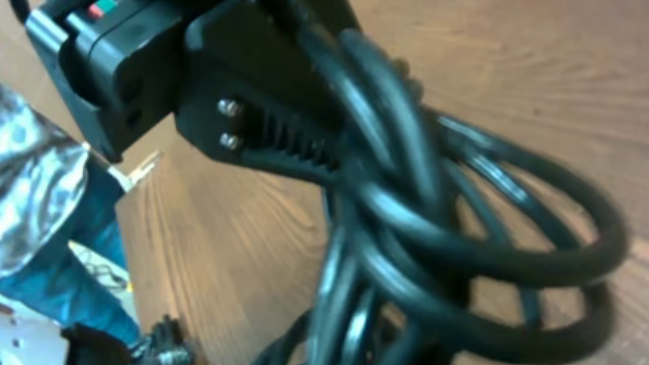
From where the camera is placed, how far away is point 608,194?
1.211 ft

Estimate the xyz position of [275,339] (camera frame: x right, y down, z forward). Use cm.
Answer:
(-4.8, 15.4, 46.5)

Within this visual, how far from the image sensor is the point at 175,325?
21.71 inches

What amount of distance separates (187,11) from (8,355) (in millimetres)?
310

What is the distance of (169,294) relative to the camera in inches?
24.20

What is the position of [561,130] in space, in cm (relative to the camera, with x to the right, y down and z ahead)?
(20.5, -4.5, 42.7)

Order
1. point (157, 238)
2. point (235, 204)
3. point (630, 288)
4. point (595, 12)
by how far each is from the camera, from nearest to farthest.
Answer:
1. point (630, 288)
2. point (595, 12)
3. point (235, 204)
4. point (157, 238)

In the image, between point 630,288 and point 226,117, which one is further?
point 630,288

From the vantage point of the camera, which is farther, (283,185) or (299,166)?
(283,185)

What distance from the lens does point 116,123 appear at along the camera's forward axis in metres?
0.14

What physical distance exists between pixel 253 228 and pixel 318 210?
10.0cm

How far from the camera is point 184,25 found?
12.0cm

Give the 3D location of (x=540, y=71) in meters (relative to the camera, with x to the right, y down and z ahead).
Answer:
(0.210, -0.108, 0.481)

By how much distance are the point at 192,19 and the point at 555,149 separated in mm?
376

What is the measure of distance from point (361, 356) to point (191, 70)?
87mm

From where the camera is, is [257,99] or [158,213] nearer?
[257,99]

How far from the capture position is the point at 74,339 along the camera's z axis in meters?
0.36

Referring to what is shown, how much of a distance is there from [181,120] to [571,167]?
1.138 feet

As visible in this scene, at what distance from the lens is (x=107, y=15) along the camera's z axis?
0.383 feet

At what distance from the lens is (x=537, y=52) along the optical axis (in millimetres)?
499

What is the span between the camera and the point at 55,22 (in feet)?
0.38

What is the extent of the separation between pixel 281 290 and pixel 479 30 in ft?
1.23

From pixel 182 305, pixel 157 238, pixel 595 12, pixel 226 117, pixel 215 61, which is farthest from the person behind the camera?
pixel 157 238
